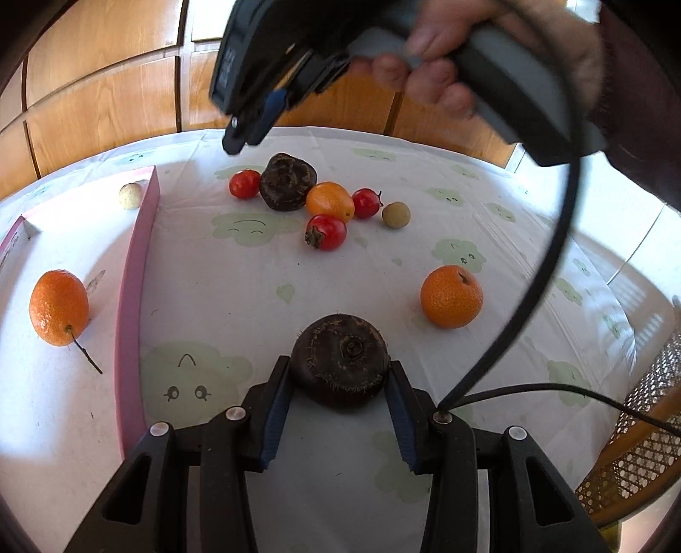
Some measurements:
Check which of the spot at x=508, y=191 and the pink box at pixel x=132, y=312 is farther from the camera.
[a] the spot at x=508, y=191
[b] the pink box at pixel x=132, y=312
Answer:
[a] the spot at x=508, y=191
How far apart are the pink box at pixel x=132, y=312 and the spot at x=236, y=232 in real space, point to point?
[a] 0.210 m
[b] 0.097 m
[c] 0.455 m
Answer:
[b] 0.097 m
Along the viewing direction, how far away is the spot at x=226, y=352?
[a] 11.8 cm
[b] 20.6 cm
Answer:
[a] 11.8 cm
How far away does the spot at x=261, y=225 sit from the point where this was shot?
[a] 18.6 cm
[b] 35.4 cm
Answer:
[a] 18.6 cm
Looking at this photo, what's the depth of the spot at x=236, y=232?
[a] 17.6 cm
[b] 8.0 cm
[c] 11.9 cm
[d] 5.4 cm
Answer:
[a] 17.6 cm
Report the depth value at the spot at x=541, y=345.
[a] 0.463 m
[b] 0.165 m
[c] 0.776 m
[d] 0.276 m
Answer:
[b] 0.165 m
